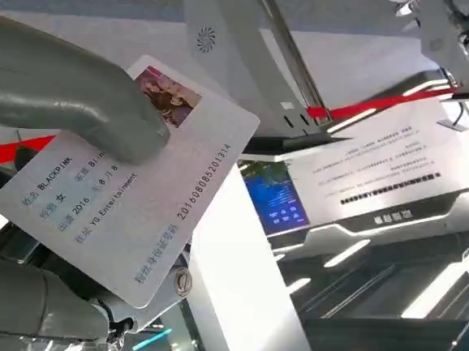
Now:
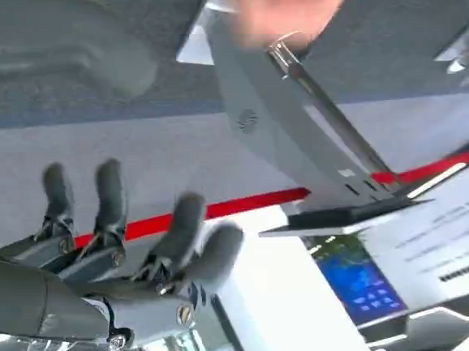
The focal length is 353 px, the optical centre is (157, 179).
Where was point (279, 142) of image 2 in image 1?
[232, 66]
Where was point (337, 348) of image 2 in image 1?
[247, 252]
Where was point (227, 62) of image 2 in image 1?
out of view
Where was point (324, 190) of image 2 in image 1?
[265, 120]
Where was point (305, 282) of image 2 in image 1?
[231, 196]
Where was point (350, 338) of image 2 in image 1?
[259, 245]
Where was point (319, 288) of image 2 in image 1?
[242, 203]
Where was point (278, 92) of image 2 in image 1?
[240, 13]
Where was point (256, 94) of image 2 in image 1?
[219, 12]
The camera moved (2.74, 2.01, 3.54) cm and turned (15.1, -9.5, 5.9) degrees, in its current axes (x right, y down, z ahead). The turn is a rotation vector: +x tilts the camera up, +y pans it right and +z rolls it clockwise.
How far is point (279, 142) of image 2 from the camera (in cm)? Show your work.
Same point in image 1: (232, 66)
Lens distortion: small
With the camera's turn undone = (232, 66) rotated by (-15.1, 9.5, -5.9) degrees = (283, 150)
Shift in y = 150 - 142 = 8 px, too small to triangulate
Depth by eye ≈ 120.1 cm
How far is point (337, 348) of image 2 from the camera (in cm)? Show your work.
Same point in image 1: (247, 252)
Lens distortion: small
With the camera's turn undone = (247, 252) rotated by (-15.1, 9.5, -5.9) degrees = (339, 351)
Shift in y = 351 - 348 = 3 px, too small to triangulate
Depth by eye ≈ 314.5 cm
